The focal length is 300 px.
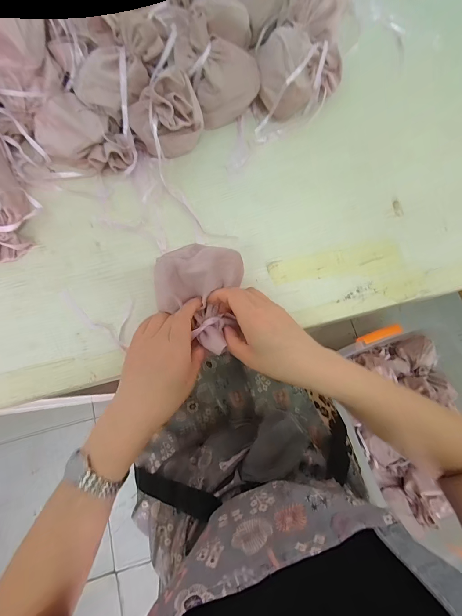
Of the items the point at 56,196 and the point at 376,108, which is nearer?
the point at 56,196

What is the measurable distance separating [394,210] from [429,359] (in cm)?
60.4

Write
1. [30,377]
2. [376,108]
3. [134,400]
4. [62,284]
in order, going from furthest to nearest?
[376,108] → [62,284] → [30,377] → [134,400]

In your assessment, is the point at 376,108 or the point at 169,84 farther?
the point at 376,108

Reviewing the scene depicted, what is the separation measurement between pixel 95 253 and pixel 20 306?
0.371 ft

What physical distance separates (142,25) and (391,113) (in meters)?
0.378

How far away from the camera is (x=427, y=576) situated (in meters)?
0.191

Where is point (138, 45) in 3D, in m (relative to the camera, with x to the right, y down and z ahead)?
(-0.118, -0.336, 0.380)

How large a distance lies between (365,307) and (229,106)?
0.333 meters

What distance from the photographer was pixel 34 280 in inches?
15.16

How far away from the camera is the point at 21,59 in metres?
0.364

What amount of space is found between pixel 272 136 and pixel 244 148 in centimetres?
4.6

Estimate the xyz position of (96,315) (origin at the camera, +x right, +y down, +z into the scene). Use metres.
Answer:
(-0.167, 0.010, 0.370)

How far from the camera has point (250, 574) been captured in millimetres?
224

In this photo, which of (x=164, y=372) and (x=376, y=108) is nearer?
(x=164, y=372)

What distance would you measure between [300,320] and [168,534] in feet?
1.258

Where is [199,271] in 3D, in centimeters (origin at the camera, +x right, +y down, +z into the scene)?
(-3.4, -3.9, 31.9)

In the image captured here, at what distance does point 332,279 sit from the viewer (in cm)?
38.9

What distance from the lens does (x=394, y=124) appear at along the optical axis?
45.4 centimetres

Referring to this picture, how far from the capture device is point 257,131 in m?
0.449

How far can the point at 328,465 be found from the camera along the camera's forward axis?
1.405ft

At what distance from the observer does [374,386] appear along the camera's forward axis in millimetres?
297

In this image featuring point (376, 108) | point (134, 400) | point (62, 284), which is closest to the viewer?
point (134, 400)
